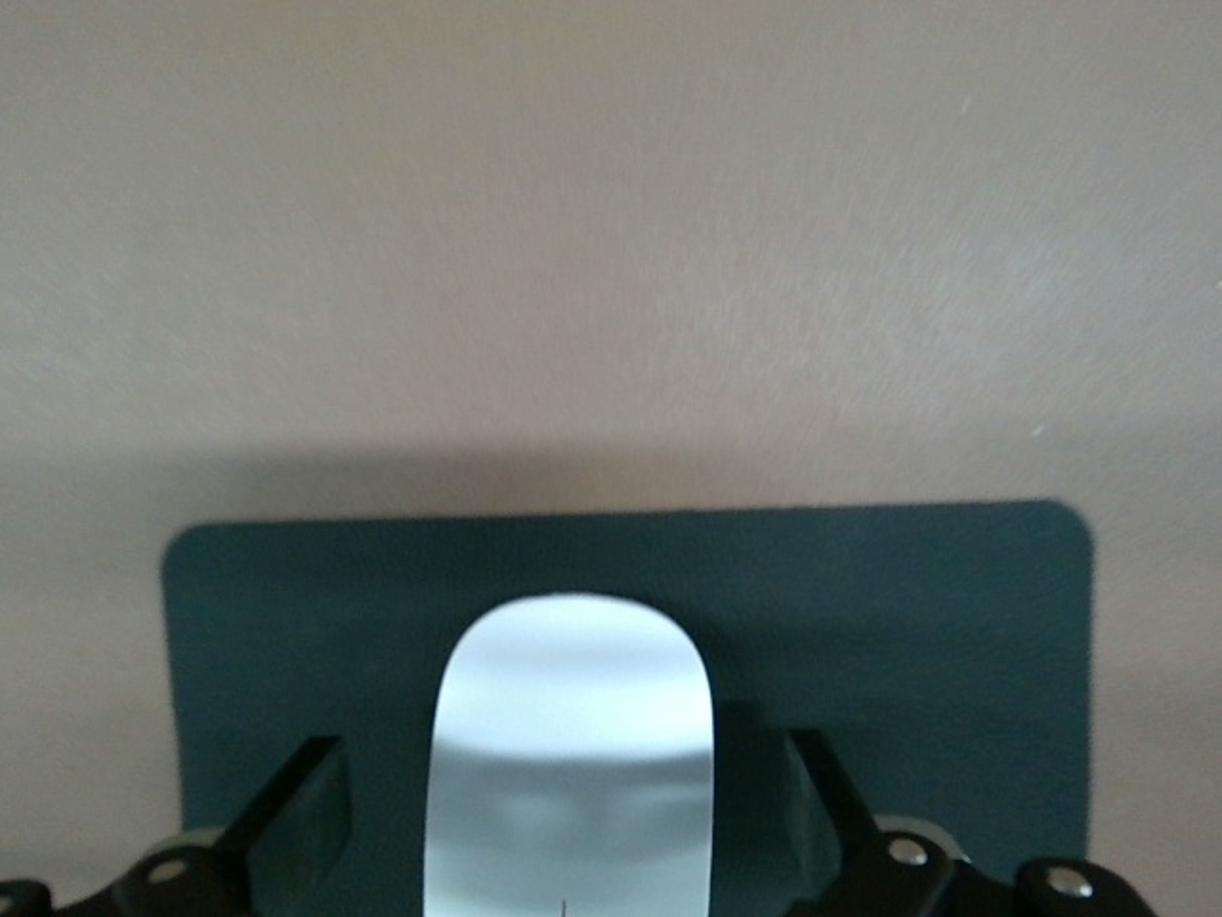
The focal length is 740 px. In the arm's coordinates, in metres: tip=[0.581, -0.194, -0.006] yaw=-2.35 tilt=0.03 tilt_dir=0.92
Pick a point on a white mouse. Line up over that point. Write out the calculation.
White mouse: at (573, 736)
Spot straight below the gripper: (570, 746)
Gap right in the image ≈ 0.002 m
Gap up in the image ≈ 0.008 m
Image right, in the arm's axes = (cos(yaw), sin(yaw)) = (cos(-2.35), sin(-2.35)) = (-0.703, -0.711)
Image up, in the arm's axes = (-sin(yaw), cos(yaw)) = (0.711, -0.703)
Move = gap right · image right + gap up · image up = 0.002 · (-0.703, -0.711) + 0.008 · (0.711, -0.703) = (0.004, -0.007) m
Target = tip + move = (0.581, -0.194) + (0.004, -0.007) = (0.585, -0.201) m
Distance to move = √(0.004² + (-0.007)²) = 0.008 m
Lined up before the move (within 0.02 m)? 0.008 < 0.02, so yes
